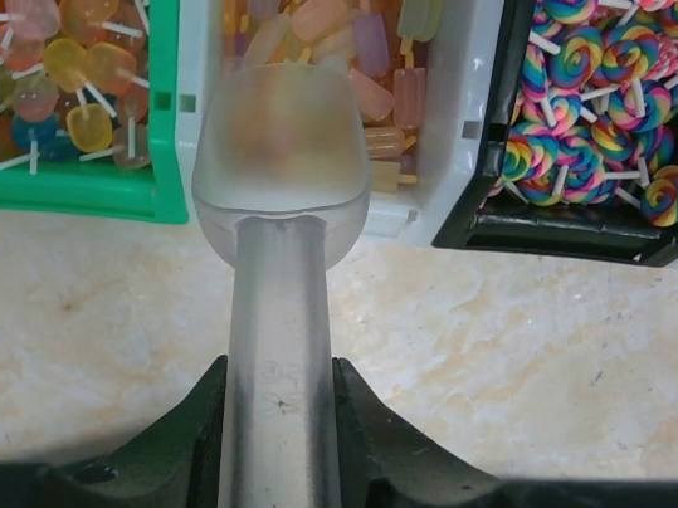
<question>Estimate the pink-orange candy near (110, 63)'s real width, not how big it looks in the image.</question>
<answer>For the pink-orange candy near (110, 63), the width is 2.3 cm.</answer>
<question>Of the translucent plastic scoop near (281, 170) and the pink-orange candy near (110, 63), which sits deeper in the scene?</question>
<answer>Between the translucent plastic scoop near (281, 170) and the pink-orange candy near (110, 63), the object deeper in the scene is the pink-orange candy.</answer>
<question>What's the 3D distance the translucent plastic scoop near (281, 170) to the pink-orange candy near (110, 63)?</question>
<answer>A straight line from the translucent plastic scoop near (281, 170) to the pink-orange candy near (110, 63) would be 14.3 cm long.</answer>
